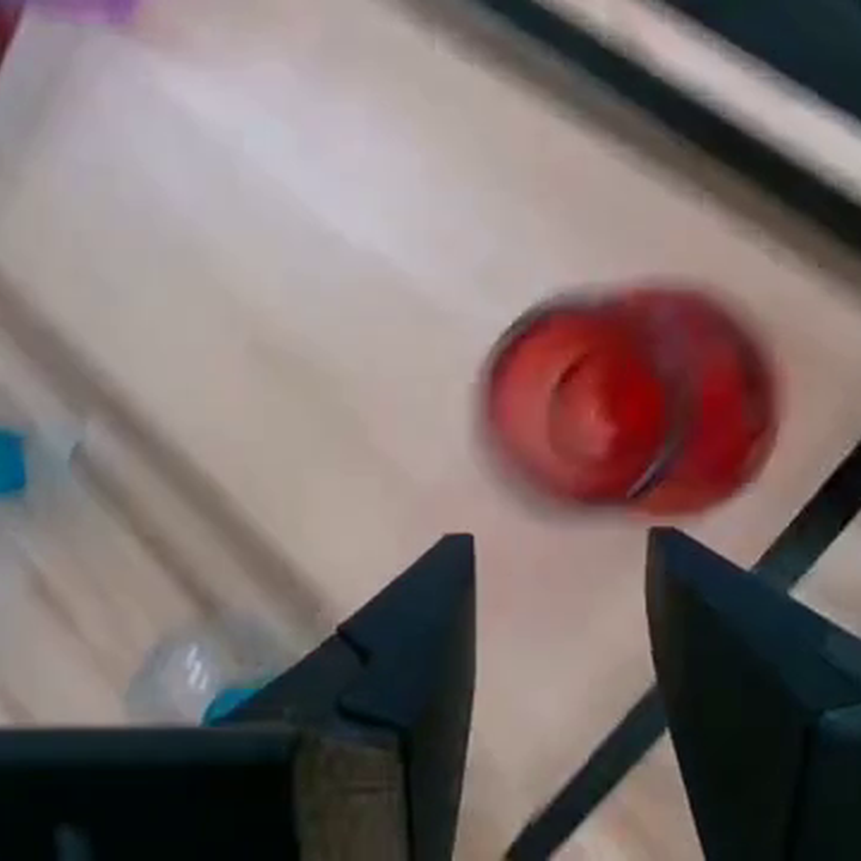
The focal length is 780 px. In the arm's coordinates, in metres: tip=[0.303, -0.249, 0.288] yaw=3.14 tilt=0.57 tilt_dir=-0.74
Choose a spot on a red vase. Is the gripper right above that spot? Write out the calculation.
Red vase: at (630, 405)
Where the gripper would land: (722, 496)
Offset right in the image ≈ -0.004 m
Offset up in the image ≈ 0.025 m
Image right, in the arm's axes = (cos(yaw), sin(yaw)) = (cos(3.14), sin(3.14)) = (-1.000, 0.002)
Image up, in the arm's axes = (-sin(yaw), cos(yaw)) = (-0.002, -1.000)
Move = offset right * image right + offset up * image up = -0.004 * (-1.000, 0.002) + 0.025 * (-0.002, -1.000) = (0.004, -0.025) m
Goal = tip + move = (0.303, -0.249) + (0.004, -0.025) = (0.307, -0.274) m
Length of the move = sqrt(0.004^2 + (-0.025)^2) = 0.025 m
Lined up (within 0.02 m)? 0.025 >= 0.02, so no
